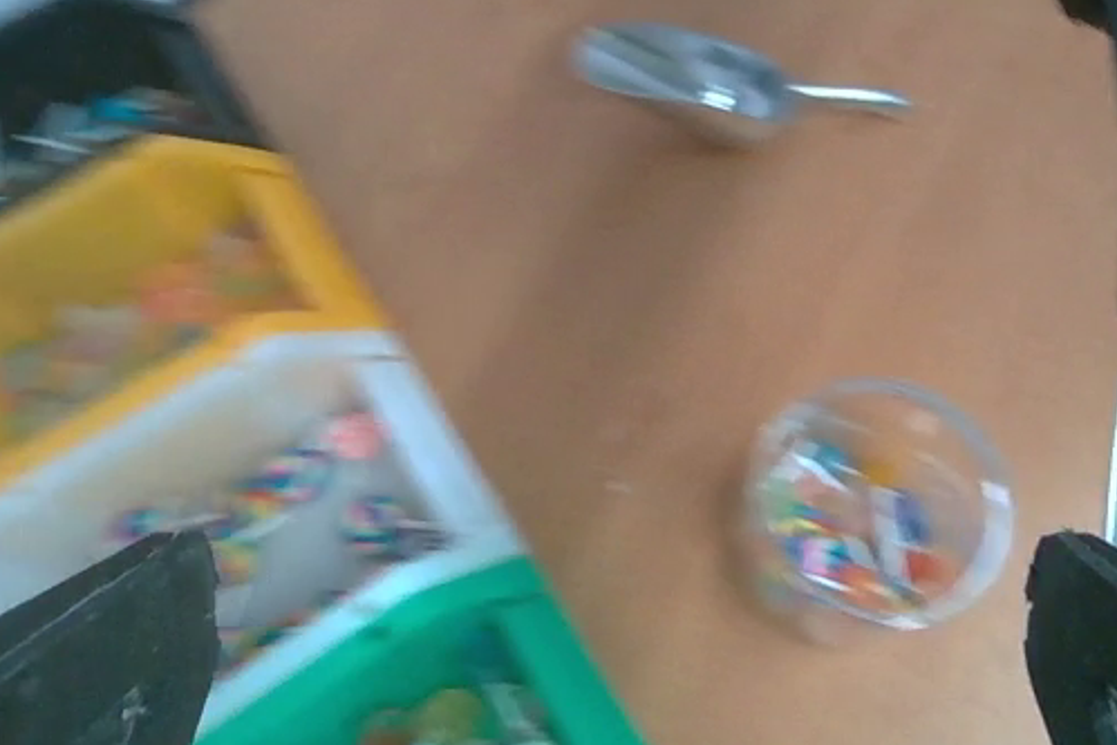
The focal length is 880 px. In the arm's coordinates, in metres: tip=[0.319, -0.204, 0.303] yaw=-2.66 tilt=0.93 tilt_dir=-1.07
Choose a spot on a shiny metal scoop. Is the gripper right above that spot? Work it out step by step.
Shiny metal scoop: at (726, 90)
Spot straight below the gripper: (637, 701)
Offset right in the image ~ 0.046 m
Offset up in the image ~ 0.276 m
Image right, in the arm's axes = (cos(yaw), sin(yaw)) = (cos(-2.66), sin(-2.66)) = (-0.886, -0.463)
Image up, in the arm's axes = (-sin(yaw), cos(yaw)) = (0.463, -0.886)
Move = offset right * image right + offset up * image up = 0.046 * (-0.886, -0.463) + 0.276 * (0.463, -0.886) = (0.087, -0.266) m
Goal = tip + move = (0.319, -0.204) + (0.087, -0.266) = (0.406, -0.470) m
Length of the move = sqrt(0.087**2 + (-0.266)**2) = 0.280 m
Lined up (within 0.02 m)? 0.280 >= 0.02, so no
